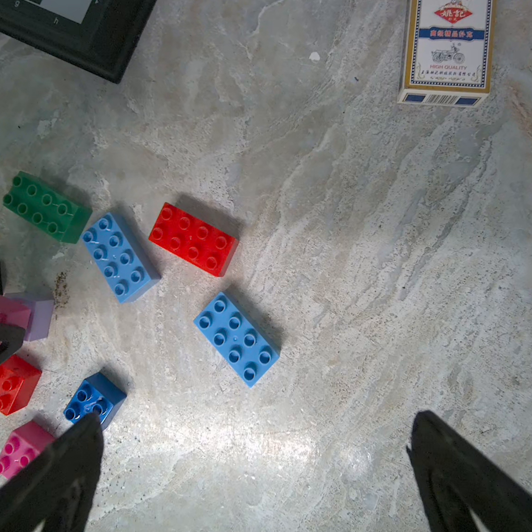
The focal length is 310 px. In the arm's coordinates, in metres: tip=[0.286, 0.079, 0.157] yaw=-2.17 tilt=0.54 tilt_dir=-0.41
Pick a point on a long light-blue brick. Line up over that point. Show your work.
Long light-blue brick: pixel (236, 338)
Spot straight below the gripper: (275, 333)
Offset right in the image: about -0.028 m
Offset up in the image: about -0.001 m
Image right, in the arm's axes = (cos(yaw), sin(yaw)) = (cos(-2.17), sin(-2.17)) = (-0.564, -0.826)
Image up, in the arm's axes = (-sin(yaw), cos(yaw)) = (0.826, -0.564)
Move = offset right * image right + offset up * image up = -0.028 * (-0.564, -0.826) + (-0.001) * (0.826, -0.564) = (0.015, 0.024) m
Goal = tip + move = (0.286, 0.079) + (0.015, 0.024) = (0.301, 0.103) m
Length of the move = sqrt(0.015^2 + 0.024^2) = 0.028 m
Lined up to begin with (within 0.02 m)? 0.028 >= 0.02, so no
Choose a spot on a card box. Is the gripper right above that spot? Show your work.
Card box: pixel (445, 43)
Spot straight below the gripper: (275, 333)
Offset right in the image: about 0.121 m
Offset up in the image: about 0.200 m
Image right, in the arm's axes = (cos(yaw), sin(yaw)) = (cos(-2.17), sin(-2.17)) = (-0.564, -0.826)
Image up, in the arm's axes = (-sin(yaw), cos(yaw)) = (0.826, -0.564)
Move = offset right * image right + offset up * image up = 0.121 * (-0.564, -0.826) + 0.200 * (0.826, -0.564) = (0.097, -0.213) m
Goal = tip + move = (0.286, 0.079) + (0.097, -0.213) = (0.383, -0.134) m
Length of the move = sqrt(0.097^2 + (-0.213)^2) = 0.234 m
Lined up (within 0.02 m)? 0.234 >= 0.02, so no
